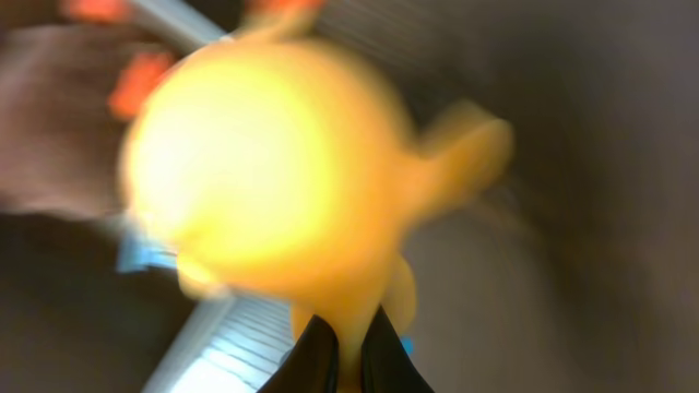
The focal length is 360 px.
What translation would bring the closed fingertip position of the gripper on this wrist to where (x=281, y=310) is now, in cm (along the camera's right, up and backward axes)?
(-4.6, -4.7, -15.5)

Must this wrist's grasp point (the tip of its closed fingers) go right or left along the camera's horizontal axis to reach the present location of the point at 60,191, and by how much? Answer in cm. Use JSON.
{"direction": "left", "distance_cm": 14.2}

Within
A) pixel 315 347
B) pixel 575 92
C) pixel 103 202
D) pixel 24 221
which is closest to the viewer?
pixel 315 347

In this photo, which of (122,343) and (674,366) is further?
(674,366)

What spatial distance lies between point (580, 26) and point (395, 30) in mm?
143

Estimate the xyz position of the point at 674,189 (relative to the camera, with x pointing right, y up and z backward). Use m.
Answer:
(0.252, 0.004, -0.269)

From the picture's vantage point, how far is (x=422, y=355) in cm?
25.5

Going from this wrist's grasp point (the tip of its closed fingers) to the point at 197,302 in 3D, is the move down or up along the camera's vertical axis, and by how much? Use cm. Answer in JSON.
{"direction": "down", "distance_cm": 4.1}

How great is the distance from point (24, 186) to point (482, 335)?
0.955 feet

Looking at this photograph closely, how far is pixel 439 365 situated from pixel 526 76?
0.22 m

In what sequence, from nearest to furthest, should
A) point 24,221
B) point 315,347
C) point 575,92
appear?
point 315,347
point 24,221
point 575,92

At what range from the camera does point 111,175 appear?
0.18 meters

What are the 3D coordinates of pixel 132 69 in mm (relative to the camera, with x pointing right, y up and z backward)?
(-110, 65, -181)

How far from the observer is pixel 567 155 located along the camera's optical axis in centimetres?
26.5

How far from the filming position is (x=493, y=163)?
10.29 inches

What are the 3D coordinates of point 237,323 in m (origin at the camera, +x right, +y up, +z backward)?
(-0.076, -0.090, -0.248)

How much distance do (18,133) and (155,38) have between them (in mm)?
81

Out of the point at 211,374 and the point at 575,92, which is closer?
the point at 211,374

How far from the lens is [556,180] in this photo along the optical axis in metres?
0.26

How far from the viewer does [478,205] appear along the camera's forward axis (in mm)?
260

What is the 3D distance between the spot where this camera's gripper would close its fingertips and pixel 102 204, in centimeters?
15.5

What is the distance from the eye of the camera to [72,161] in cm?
17.1

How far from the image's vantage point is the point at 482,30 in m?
0.26

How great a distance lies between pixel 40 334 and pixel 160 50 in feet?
0.69

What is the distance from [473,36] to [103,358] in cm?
35.0

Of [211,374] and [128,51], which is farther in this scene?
[211,374]

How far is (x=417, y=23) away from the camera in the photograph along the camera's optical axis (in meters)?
0.26
